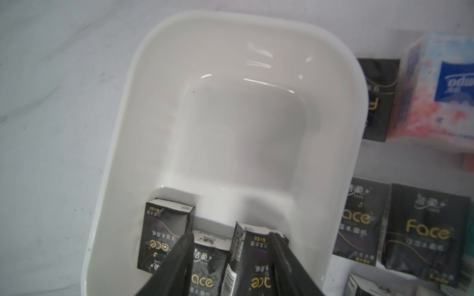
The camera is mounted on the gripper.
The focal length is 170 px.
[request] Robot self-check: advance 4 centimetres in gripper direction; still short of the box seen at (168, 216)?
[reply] yes
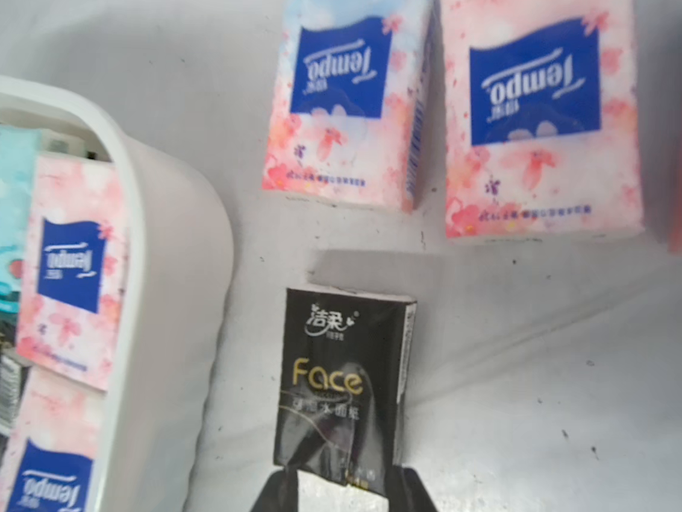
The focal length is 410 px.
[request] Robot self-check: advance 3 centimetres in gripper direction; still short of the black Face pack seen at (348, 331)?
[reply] yes
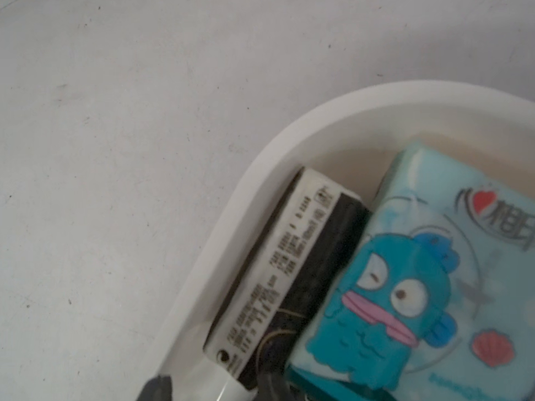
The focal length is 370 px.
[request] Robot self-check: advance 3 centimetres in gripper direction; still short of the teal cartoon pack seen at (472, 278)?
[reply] no
